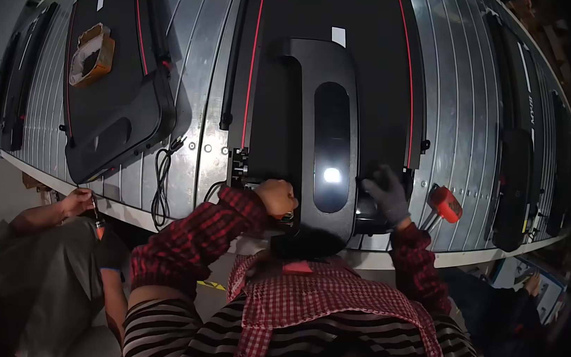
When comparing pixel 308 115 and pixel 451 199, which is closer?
pixel 308 115

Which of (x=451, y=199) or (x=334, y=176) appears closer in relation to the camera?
(x=334, y=176)

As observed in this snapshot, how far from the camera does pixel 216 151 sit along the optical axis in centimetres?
56.4

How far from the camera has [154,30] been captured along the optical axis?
1.412 ft

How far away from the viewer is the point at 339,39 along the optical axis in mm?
442

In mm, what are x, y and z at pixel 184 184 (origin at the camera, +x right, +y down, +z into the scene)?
(-292, 20, 578)

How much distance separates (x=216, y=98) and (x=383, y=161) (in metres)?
0.461

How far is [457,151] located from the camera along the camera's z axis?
54.7 cm

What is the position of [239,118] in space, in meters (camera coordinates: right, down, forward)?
(-0.105, -0.138, 0.477)

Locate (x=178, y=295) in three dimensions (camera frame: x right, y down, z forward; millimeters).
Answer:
(-133, 151, 220)

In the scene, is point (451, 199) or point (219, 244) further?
point (451, 199)

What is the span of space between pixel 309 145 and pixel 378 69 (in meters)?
0.271

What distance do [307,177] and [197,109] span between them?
36.5cm

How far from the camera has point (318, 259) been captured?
475 mm

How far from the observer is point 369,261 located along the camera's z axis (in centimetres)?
60.5

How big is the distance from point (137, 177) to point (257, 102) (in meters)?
0.457

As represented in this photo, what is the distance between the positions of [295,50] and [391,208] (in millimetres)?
388

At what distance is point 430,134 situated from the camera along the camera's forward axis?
55.1cm

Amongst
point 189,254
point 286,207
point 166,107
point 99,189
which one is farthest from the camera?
point 99,189

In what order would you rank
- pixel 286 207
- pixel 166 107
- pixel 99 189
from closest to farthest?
pixel 286 207, pixel 166 107, pixel 99 189

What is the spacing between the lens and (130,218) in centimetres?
60.3

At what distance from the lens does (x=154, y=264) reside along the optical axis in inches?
9.65

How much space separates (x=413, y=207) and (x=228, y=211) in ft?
1.864
